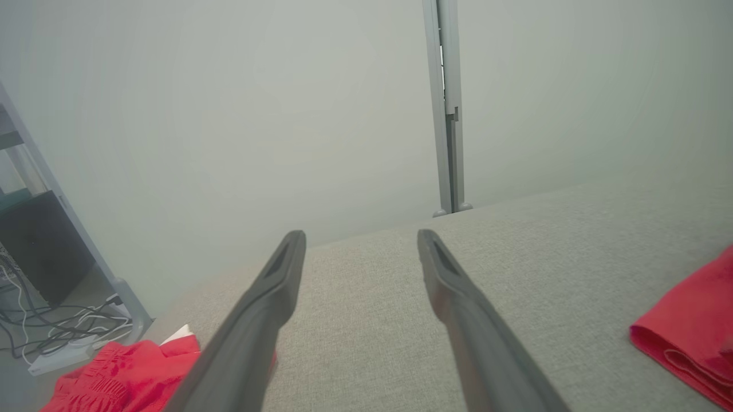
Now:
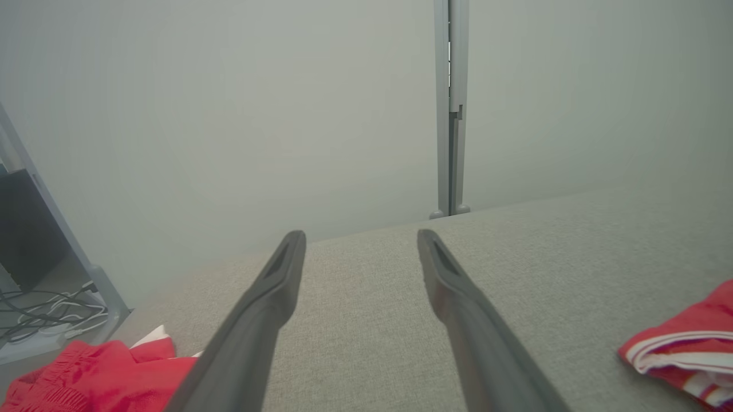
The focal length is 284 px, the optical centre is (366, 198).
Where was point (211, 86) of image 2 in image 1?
[219, 104]
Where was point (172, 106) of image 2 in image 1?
[184, 125]
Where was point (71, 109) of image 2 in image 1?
[91, 133]
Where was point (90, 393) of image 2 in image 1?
[128, 384]
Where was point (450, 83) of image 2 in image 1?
[444, 86]
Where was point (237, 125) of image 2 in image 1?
[245, 139]
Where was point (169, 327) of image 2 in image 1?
[192, 326]
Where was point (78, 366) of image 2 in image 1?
[114, 363]
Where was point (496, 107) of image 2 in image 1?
[492, 106]
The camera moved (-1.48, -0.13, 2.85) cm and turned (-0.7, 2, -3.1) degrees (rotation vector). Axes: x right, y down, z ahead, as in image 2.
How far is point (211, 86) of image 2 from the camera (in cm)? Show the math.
Same point in image 1: (219, 104)
Lens distortion: small
Corrected for the turn = (219, 104) rotated by (0.7, -2, 3.1) degrees = (211, 90)
Shift in y = 90 - 86 = 4 px, too small to triangulate
Depth by eye: about 59.1 cm
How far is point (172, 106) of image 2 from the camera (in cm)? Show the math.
Same point in image 1: (184, 125)
Lens distortion: small
Corrected for the turn = (184, 125) rotated by (0.7, -2, 3.1) degrees = (173, 109)
Shift in y = 109 - 106 = 3 px, too small to triangulate
Depth by eye: about 59.7 cm
